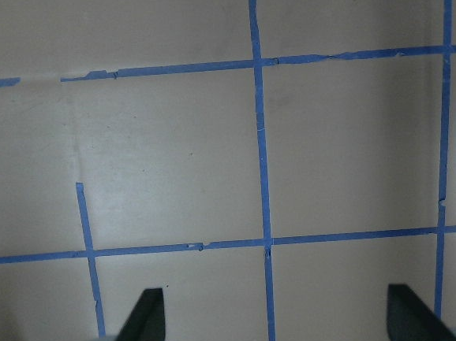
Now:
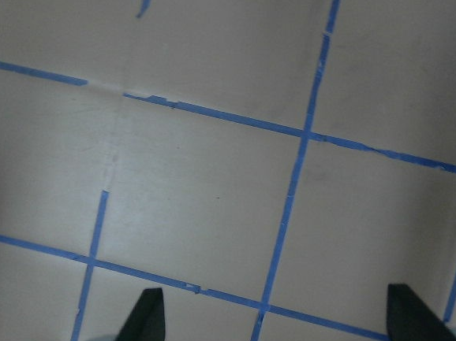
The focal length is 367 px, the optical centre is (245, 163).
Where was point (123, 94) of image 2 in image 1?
[60, 79]
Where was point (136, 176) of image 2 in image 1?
[104, 157]
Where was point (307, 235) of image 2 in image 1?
[289, 162]
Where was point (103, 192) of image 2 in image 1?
[77, 184]
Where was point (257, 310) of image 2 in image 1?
[263, 247]
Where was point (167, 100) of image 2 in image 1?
[107, 71]
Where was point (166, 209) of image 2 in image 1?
[145, 181]
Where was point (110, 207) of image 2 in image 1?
[89, 196]
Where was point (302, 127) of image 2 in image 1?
[252, 57]
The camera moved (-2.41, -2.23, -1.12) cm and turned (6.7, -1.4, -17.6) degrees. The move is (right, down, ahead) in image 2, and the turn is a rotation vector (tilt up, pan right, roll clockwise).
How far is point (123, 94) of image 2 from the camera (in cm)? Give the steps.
In image 1: (60, 79)
Lens distortion: small
With the camera's turn undone = (60, 79) rotated by (-6.7, 1.4, 17.6) degrees = (102, 75)
Shift in x = 102 - 123 = -21 px
Pixels from centre = 102 - 245 = -143 px
Depth = (focal length * move right - pixels from centre * move ahead) / shift = (367 * (-2.41) - (-143) * (-1.12)) / (-21) = (-884.47 - 160.16) / (-21) = -1044.63 / (-21) = 49.7 cm
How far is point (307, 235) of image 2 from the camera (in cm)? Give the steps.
In image 1: (289, 162)
Lens distortion: small
With the camera's turn undone = (289, 162) rotated by (-6.7, 1.4, 17.6) degrees = (290, 219)
Shift in x = 290 - 307 = -17 px
Pixels from centre = 290 - 245 = 45 px
Depth = (focal length * move right - pixels from centre * move ahead) / shift = (367 * (-2.41) - 45 * (-1.12)) / (-17) = (-884.47 - (-50.4)) / (-17) = -834.07 / (-17) = 49.1 cm
